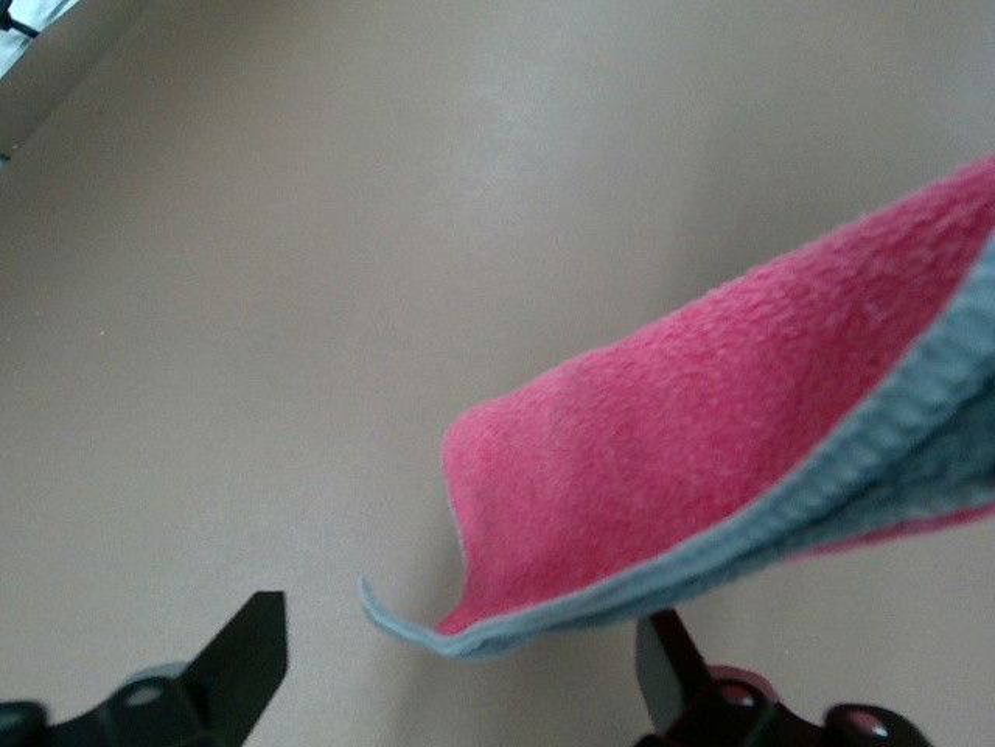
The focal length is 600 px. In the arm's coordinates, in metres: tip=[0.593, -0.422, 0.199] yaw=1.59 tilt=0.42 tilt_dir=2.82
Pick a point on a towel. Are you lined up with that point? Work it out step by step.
Towel: pixel (700, 452)
Going straight down, the gripper lands at: (437, 588)
Offset right in the picture ≈ 0.052 m
Offset up in the picture ≈ 0.035 m
Picture right, in the arm's axes = (cos(yaw), sin(yaw)) = (cos(1.59), sin(1.59)) = (-0.019, 1.000)
Picture up, in the arm's axes = (-sin(yaw), cos(yaw)) = (-1.000, -0.019)
Move = offset right × picture right + offset up × picture up = 0.052 × (-0.019, 1.000) + 0.035 × (-1.000, -0.019) = (-0.036, 0.051) m
Target = tip + move = (0.593, -0.422) + (-0.036, 0.051) = (0.557, -0.371) m
Distance to move = √((-0.036)² + 0.051²) = 0.062 m
Lined up (within 0.02 m)? 0.062 ≥ 0.02, so no
